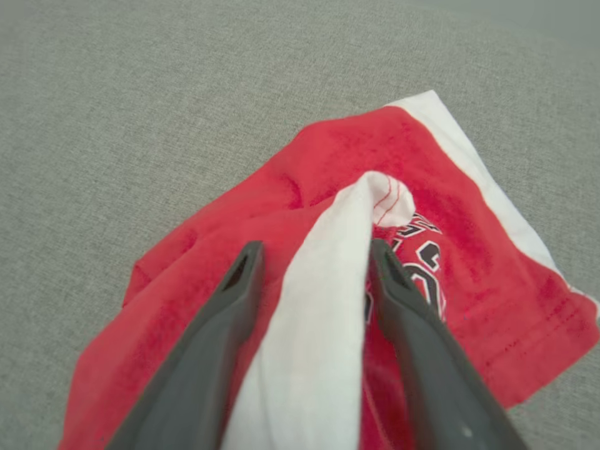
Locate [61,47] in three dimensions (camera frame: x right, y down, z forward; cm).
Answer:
(-18.1, -13.5, 22.7)

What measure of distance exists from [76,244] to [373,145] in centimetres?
16.3

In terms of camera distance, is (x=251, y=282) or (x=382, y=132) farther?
(x=382, y=132)

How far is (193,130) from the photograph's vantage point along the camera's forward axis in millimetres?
188

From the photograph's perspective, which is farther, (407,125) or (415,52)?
(415,52)

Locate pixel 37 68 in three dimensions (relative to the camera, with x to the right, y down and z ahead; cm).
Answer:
(-19.2, -11.5, 21.8)

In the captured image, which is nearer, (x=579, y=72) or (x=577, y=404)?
(x=577, y=404)

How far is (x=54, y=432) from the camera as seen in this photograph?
135mm

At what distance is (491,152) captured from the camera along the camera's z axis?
0.591 feet

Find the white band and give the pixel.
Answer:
(316, 312)

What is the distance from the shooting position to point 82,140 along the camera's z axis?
18.9 cm

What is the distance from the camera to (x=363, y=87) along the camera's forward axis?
201mm

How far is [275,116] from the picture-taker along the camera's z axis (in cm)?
19.1

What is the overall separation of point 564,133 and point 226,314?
230 millimetres

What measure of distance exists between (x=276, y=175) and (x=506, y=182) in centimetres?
13.0

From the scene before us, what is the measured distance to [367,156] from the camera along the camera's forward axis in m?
0.15

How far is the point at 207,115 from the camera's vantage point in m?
0.19

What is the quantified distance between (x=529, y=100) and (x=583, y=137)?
40mm
